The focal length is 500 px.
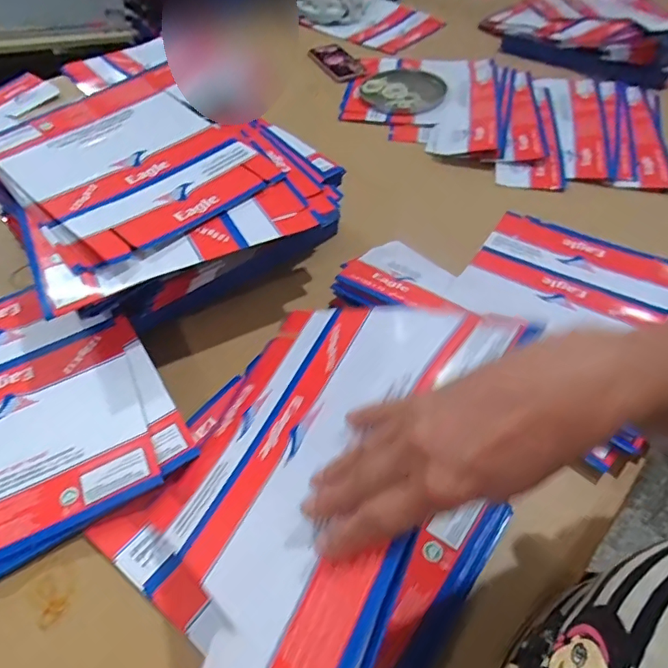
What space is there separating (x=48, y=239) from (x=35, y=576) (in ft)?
1.05

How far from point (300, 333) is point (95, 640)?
0.30m

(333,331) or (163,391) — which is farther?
(163,391)

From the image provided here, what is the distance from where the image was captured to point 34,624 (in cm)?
39.6

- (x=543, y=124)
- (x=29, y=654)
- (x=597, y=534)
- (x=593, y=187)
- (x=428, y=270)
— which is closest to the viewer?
(x=29, y=654)

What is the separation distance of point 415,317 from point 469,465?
0.16 metres

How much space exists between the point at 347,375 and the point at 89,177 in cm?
41.5

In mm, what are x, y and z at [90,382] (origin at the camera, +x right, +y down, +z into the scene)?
(-247, 49, 511)

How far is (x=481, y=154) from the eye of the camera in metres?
0.82

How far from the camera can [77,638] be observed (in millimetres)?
393

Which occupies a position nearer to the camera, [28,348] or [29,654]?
[29,654]

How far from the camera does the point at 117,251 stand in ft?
1.63

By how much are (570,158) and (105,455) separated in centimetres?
80.8

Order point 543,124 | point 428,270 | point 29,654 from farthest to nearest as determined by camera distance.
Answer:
point 543,124, point 428,270, point 29,654

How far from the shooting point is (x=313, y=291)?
64.5 centimetres

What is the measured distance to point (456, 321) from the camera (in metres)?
0.32

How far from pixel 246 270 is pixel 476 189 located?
45.6cm

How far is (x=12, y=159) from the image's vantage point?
583 millimetres

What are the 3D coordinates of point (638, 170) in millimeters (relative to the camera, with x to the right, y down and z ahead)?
(477, -256, 791)

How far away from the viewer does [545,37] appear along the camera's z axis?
45.46 inches

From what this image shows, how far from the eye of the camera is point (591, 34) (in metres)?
1.10

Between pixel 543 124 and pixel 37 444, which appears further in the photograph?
pixel 543 124

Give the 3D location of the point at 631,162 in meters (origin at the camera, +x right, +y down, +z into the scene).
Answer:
(0.471, -0.272, 0.800)
